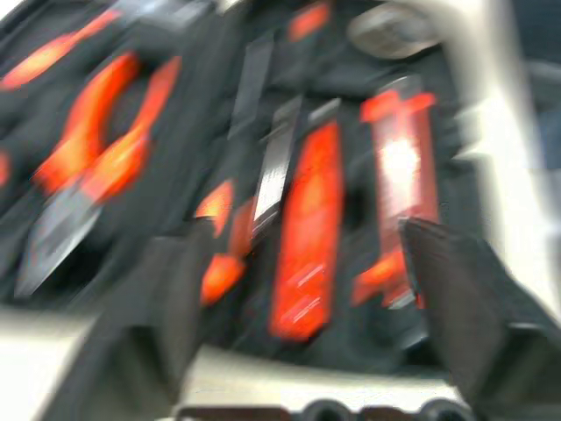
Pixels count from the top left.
Q: Check whether the width of the orange-handled tools is under 10 mm. Return a boolean.
A: False
Q: What is the depth value of the orange-handled tools (mm)? Answer in a sentence.
A: In camera coordinates, the orange-handled tools have a depth of 152 mm.
